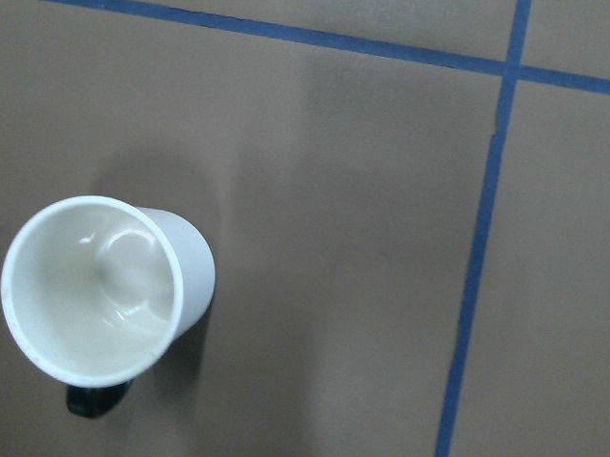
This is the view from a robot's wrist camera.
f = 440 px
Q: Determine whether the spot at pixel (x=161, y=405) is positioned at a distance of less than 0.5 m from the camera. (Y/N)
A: Y
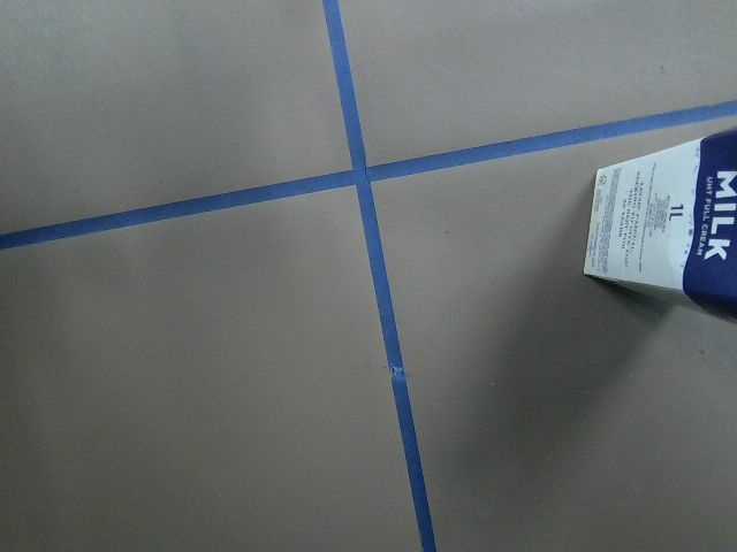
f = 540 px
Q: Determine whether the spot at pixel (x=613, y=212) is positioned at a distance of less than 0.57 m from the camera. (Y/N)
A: Y
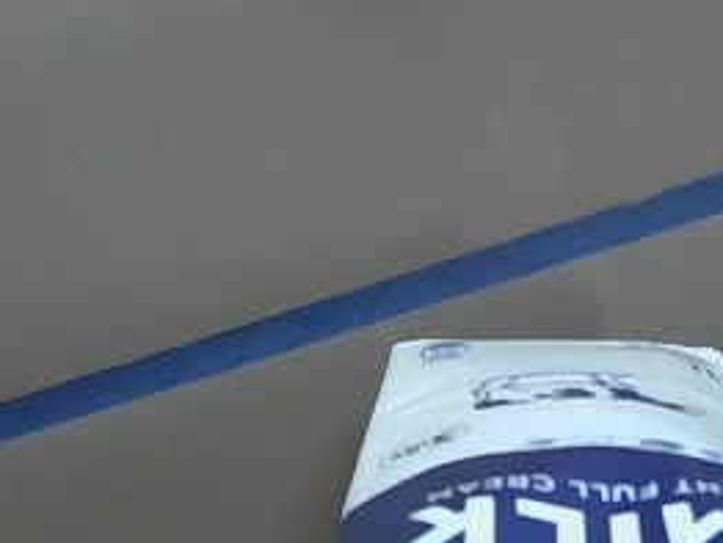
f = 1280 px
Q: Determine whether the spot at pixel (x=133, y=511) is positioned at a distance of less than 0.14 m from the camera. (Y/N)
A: N
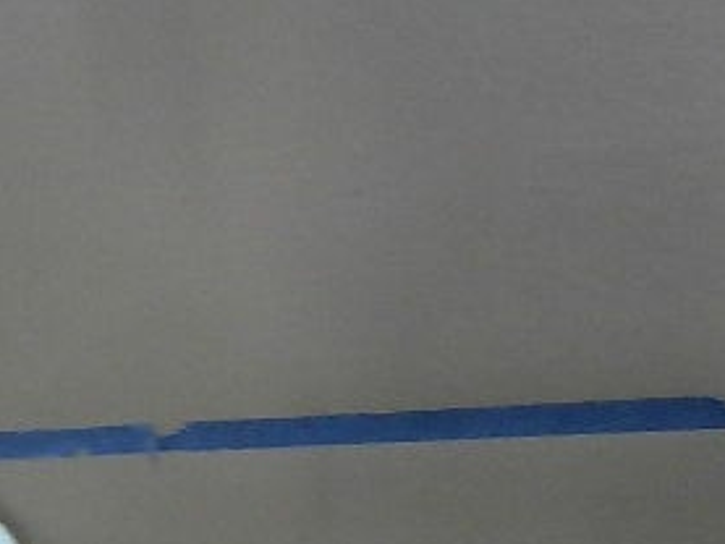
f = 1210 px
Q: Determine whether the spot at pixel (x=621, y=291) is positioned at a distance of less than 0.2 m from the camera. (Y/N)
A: N
